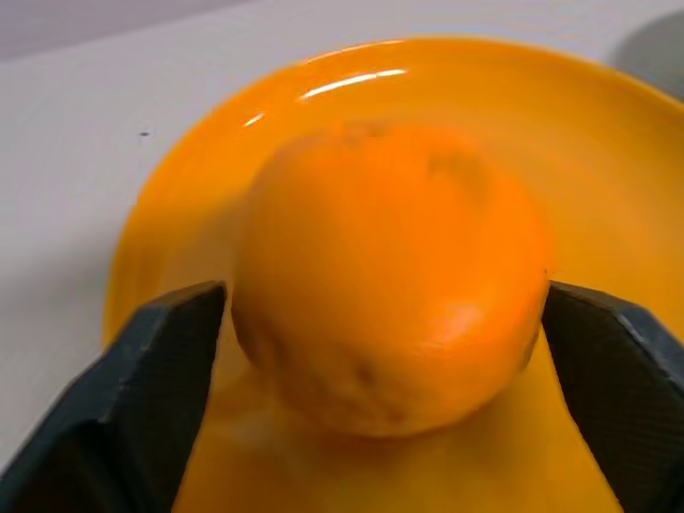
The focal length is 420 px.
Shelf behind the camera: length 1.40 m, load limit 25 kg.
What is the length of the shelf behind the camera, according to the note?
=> 1.40 m
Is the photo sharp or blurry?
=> Somewhat blurry
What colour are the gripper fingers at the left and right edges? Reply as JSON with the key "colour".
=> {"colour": "black"}
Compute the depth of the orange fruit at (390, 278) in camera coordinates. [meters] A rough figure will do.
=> It's 0.07 metres away.
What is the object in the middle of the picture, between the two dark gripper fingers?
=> An orange-like fruit
